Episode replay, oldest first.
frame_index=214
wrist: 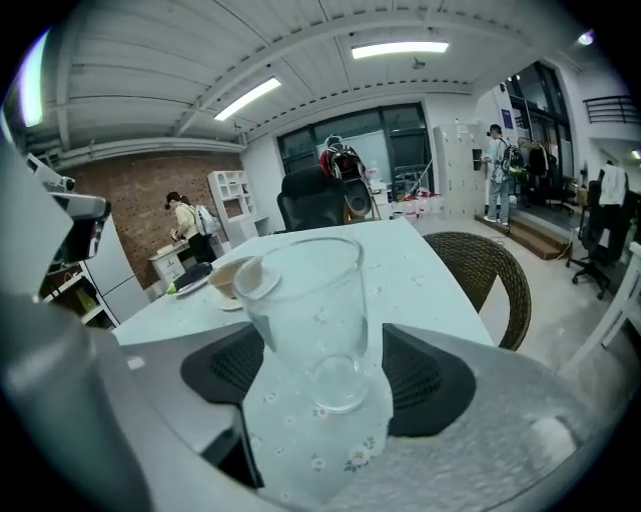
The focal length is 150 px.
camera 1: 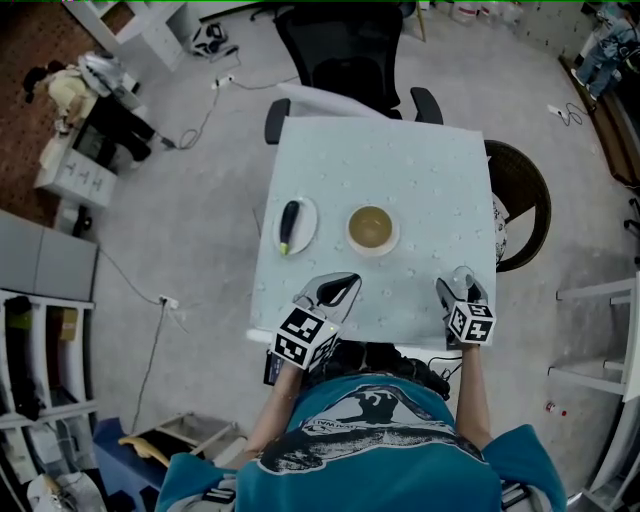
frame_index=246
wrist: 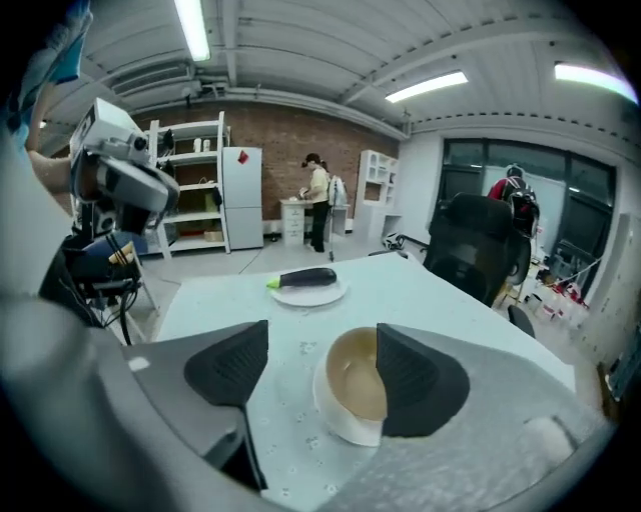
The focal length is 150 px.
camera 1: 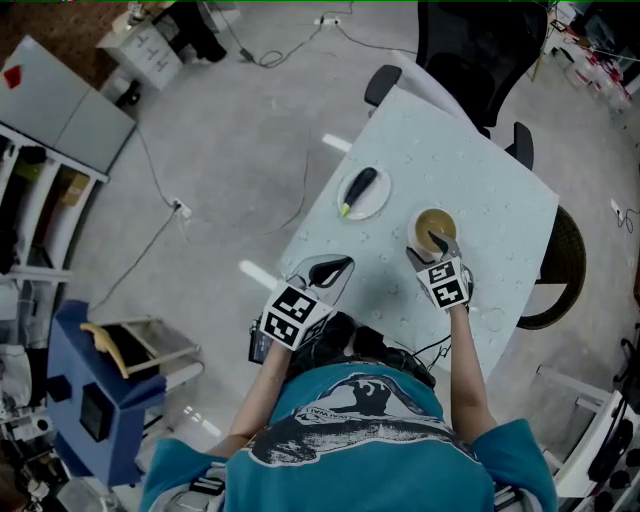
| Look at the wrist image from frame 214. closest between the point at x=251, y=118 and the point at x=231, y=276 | point at x=231, y=276 |
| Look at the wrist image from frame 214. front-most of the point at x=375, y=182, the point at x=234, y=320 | point at x=234, y=320 |
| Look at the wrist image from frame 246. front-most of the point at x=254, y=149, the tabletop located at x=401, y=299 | tabletop located at x=401, y=299 |
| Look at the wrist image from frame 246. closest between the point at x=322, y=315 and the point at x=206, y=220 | point at x=322, y=315 |
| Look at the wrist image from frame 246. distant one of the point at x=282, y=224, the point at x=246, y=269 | point at x=282, y=224 |
